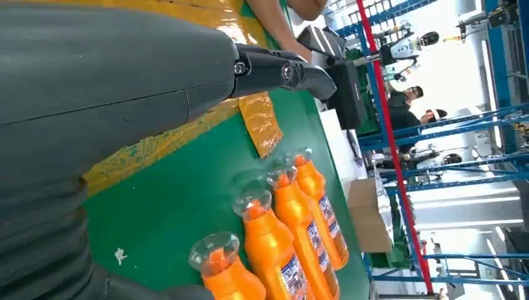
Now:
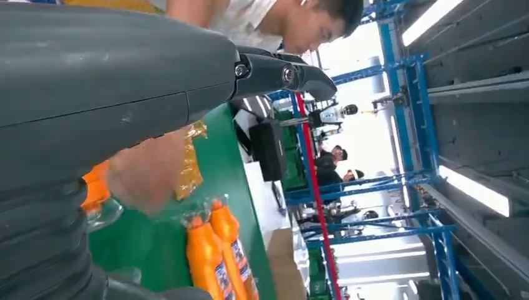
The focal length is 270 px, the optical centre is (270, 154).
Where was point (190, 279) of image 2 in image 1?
hidden
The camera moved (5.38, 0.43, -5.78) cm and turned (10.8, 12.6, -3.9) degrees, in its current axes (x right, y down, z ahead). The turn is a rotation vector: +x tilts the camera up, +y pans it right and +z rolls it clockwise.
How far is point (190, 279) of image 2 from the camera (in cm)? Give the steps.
In image 1: hidden, so can't triangulate
Estimated depth ≈ 50.7 cm
